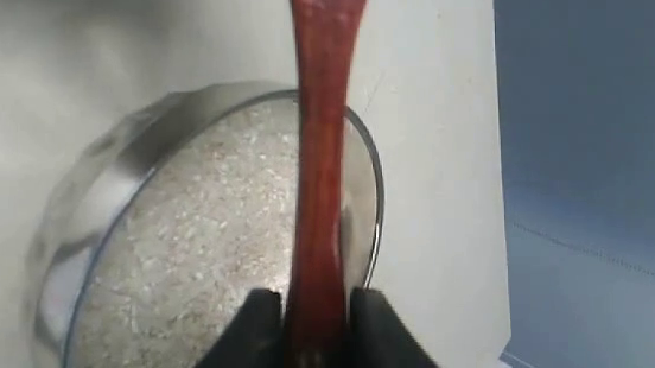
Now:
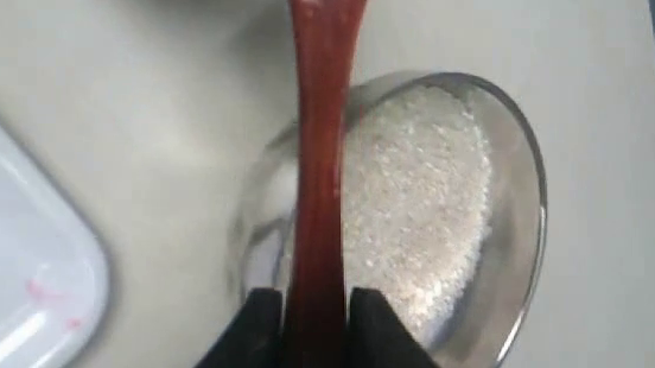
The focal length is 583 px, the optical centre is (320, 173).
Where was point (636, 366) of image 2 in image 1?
[451, 341]
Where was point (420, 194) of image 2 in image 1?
[260, 201]
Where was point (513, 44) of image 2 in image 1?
[367, 44]
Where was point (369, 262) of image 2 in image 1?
[199, 275]
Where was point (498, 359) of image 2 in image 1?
hidden
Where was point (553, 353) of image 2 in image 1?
hidden
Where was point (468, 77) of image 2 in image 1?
hidden
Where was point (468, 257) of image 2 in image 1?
hidden
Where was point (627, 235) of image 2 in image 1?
[453, 226]
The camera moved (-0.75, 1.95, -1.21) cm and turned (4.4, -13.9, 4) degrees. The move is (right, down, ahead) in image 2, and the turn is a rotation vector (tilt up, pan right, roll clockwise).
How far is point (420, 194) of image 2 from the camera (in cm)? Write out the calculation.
Match in image 1: (260, 201)
Lens distortion: small
With the camera's turn undone = (260, 201) rotated by (-4.4, 13.9, -4) degrees = (406, 246)
Disparity in y = 246 − 194 = 52 px
Pixels from centre = 246 − 173 = 73 px
Depth = (focal length × move down − pixels from centre × move ahead) ÷ disparity = (583 × 1.95 − 73 × (-1.21)) ÷ 52 = (1136.85 − (-88.33)) ÷ 52 = 1225.18 ÷ 52 = 23.6 cm
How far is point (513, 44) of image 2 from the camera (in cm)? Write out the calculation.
Match in image 1: (367, 44)
Lens distortion: small
With the camera's turn undone = (367, 44) rotated by (-4.4, 13.9, -4) degrees = (505, 77)
Disparity in y = 77 − 44 = 33 px
Pixels from centre = 77 − 173 = -96 px
Depth = (focal length × move down − pixels from centre × move ahead) ÷ disparity = (583 × 1.95 − (-96) × (-1.21)) ÷ 33 = (1136.85 − 116.16) ÷ 33 = 1020.69 ÷ 33 = 30.9 cm
